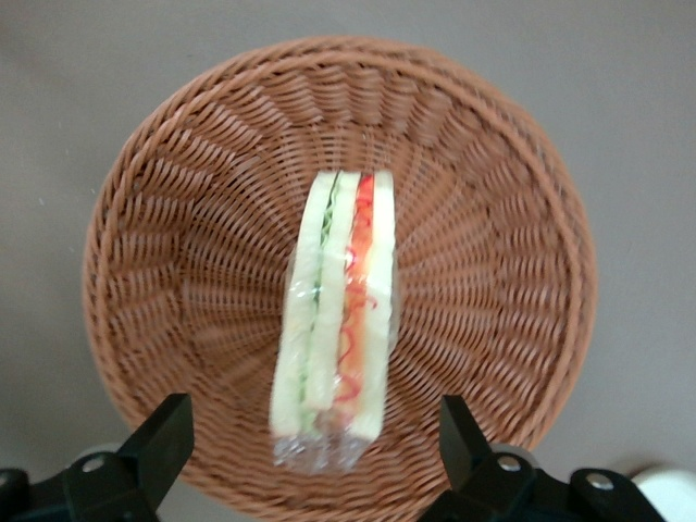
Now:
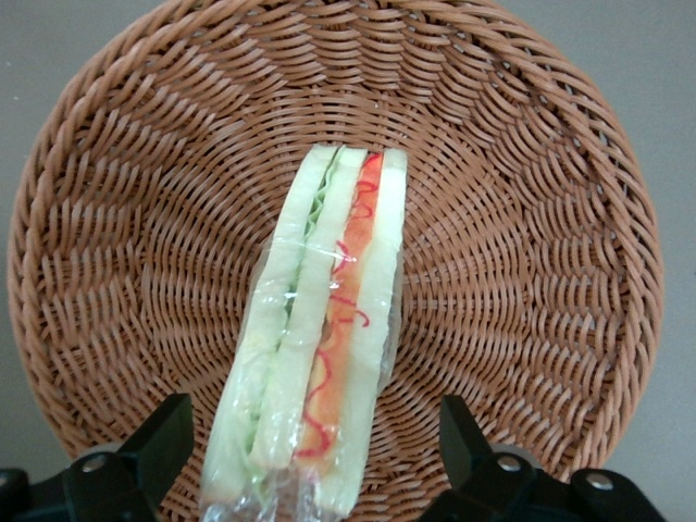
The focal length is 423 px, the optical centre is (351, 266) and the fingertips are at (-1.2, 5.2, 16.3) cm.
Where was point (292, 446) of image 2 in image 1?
[333, 393]
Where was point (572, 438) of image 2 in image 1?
[540, 386]
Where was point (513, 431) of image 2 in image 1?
[496, 387]
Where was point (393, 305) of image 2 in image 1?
[393, 291]
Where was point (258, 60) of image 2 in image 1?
[269, 110]
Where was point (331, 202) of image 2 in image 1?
[337, 217]
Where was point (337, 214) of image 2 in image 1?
[344, 226]
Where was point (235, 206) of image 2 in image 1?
[257, 225]
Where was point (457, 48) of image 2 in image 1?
[423, 92]
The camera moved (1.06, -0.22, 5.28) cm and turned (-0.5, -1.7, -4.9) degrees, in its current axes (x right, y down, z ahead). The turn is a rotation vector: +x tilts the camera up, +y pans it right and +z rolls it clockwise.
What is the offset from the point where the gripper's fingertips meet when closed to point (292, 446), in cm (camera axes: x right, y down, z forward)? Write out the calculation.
Same point in image 1: (333, 393)
Lens distortion: small
With the camera's turn undone = (333, 393) rotated by (0.5, 1.7, 4.9) degrees = (335, 387)
Disparity in y = 387 - 446 = -59 px
Pixels from centre = 387 - 266 = 121 px
Depth = (focal length · move down - pixels from centre · move ahead) / disparity = (423 · (-0.22) - 121 · 5.28) / (-59) = (-93.06 - 638.88) / (-59) = -731.94 / (-59) = 12.4 cm
Right of the camera = (x - centre x) · depth / focal length = (292 - 351) · 12.4 / 423 = -1.7 cm
Down from the camera = (y - centre y) · depth / focal length = (446 - 266) · 12.4 / 423 = 5.3 cm
From the fingertips = (right, down, depth) - fingertips = (-1.7, 5.3, 12.4) - (-1.2, 5.2, 16.3) = (-0.5, 0.1, -3.9) cm
Between the fingers? maybe
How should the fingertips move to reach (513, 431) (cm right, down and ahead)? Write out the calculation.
Same point in image 1: (496, 387)
Lens distortion: small
With the camera's turn undone = (496, 387) rotated by (0.5, 1.7, 4.9) degrees = (499, 397)
Disparity in y = 397 - 431 = -34 px
Pixels from centre = 397 - 266 = 131 px
Depth = (focal length · move down - pixels from centre · move ahead) / disparity = (423 · (-0.22) - 131 · 5.28) / (-34) = (-93.06 - 691.68) / (-34) = -784.74 / (-34) = 23.1 cm
Right of the camera ≈ 9.0 cm
Down from the camera ≈ 9.1 cm
From the fingertips = (right, down, depth) - fingertips = (9.0, 9.1, 23.1) - (-1.2, 5.2, 16.3) = (10.2, 3.9, 6.8) cm
Between the fingers? no
